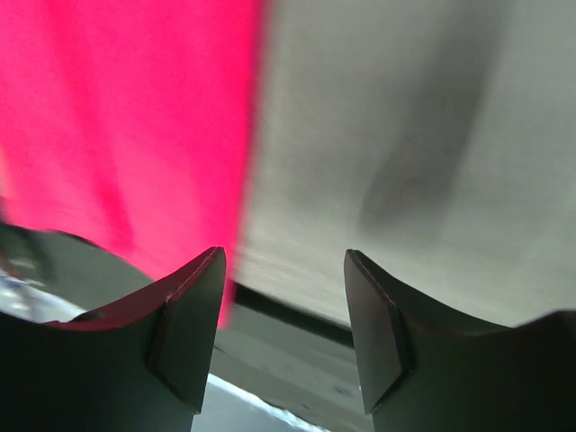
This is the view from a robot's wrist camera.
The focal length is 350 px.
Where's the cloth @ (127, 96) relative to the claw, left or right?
left
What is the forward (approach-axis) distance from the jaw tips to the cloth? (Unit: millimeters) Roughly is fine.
64
